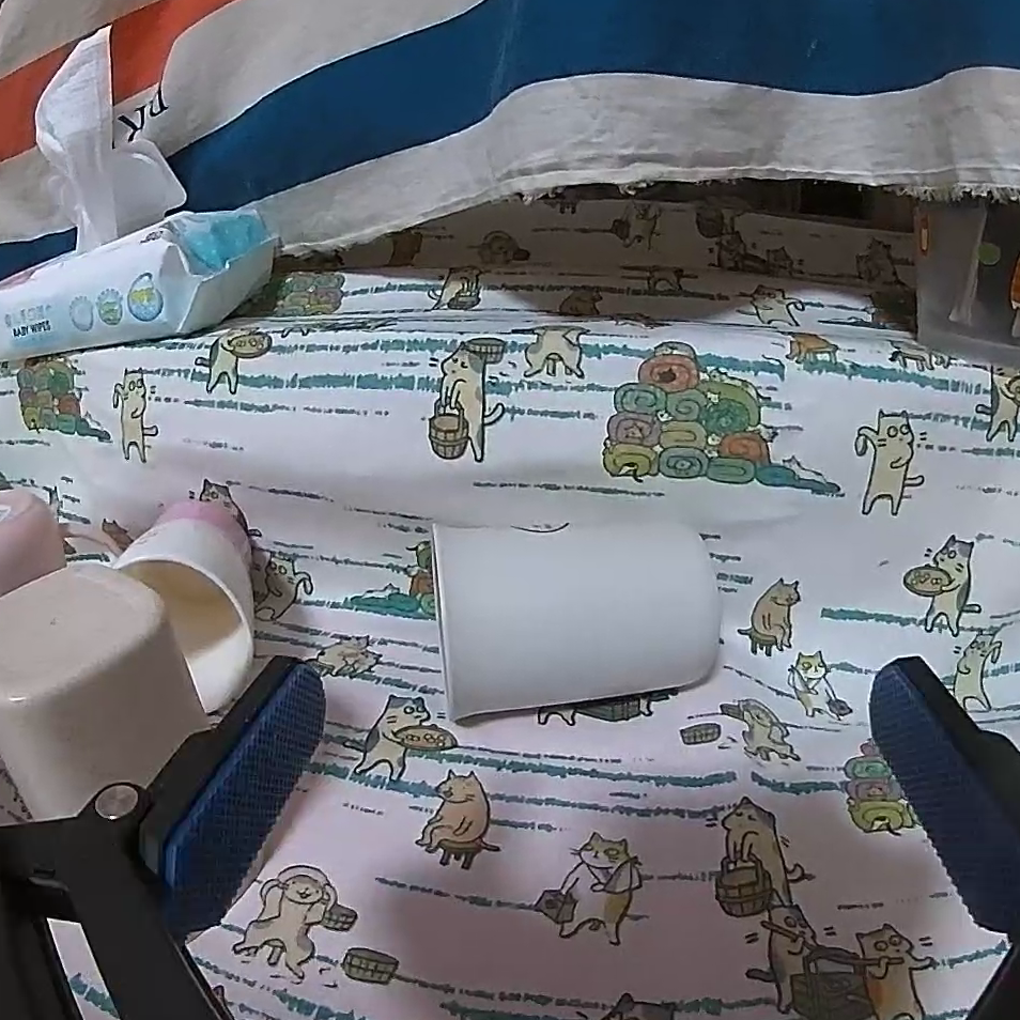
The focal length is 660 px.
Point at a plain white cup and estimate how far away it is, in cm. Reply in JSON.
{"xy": [573, 621], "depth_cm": 24.1}
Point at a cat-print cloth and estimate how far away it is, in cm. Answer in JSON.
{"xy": [600, 902], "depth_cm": 17.6}
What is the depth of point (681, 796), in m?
0.223
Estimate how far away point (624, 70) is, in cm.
22.7
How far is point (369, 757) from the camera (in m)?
0.235
